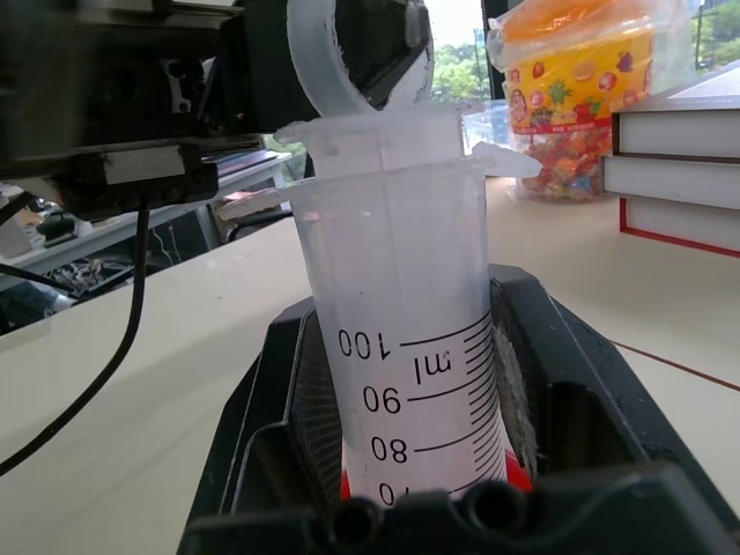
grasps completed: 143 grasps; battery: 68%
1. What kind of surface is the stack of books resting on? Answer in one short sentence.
The books are on a pale, smooth tabletop.
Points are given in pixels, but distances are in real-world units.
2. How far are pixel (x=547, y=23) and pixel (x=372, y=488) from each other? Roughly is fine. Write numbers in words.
four hundred sixty-five millimetres
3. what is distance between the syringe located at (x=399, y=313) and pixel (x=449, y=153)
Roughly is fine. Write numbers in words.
twenty-seven millimetres
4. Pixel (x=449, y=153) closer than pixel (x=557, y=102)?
yes
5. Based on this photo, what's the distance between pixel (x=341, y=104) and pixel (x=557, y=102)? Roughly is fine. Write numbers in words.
four hundred twenty-eight millimetres
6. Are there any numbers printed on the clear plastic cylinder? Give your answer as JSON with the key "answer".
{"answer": "yes"}
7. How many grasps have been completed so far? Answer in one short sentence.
So far, 143 grasps have been completed.
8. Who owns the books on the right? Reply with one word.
Unknown
